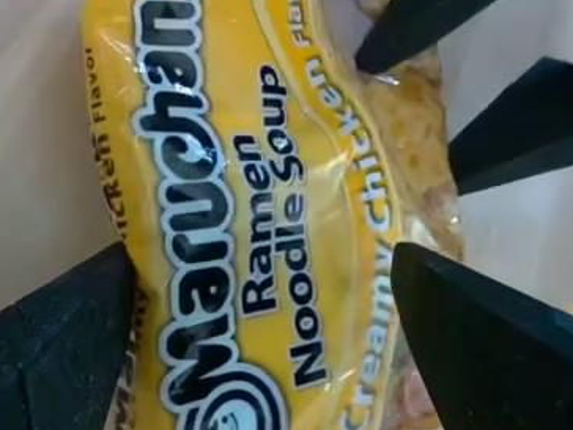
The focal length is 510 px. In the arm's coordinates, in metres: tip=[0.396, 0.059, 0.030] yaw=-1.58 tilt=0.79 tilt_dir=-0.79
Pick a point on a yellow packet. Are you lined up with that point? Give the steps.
Yellow packet: pixel (258, 216)
Where the gripper would land if lowered vertically: (260, 261)
Error right in the picture ≈ 0.001 m
Error up in the picture ≈ 0.010 m
Picture right, in the arm's axes = (cos(yaw), sin(yaw)) = (cos(-1.58), sin(-1.58)) = (-0.009, -1.000)
Picture up, in the arm's axes = (-sin(yaw), cos(yaw)) = (1.000, -0.009)
Move = error right × picture right + error up × picture up = 0.001 × (-0.009, -1.000) + 0.010 × (1.000, -0.009) = (0.010, -0.001) m
Target = tip + move = (0.396, 0.059) + (0.010, -0.001) = (0.406, 0.058) m
Distance to move = √(0.010² + (-0.001)²) = 0.010 m
Lined up (within 0.02 m)? 0.010 < 0.02, so yes
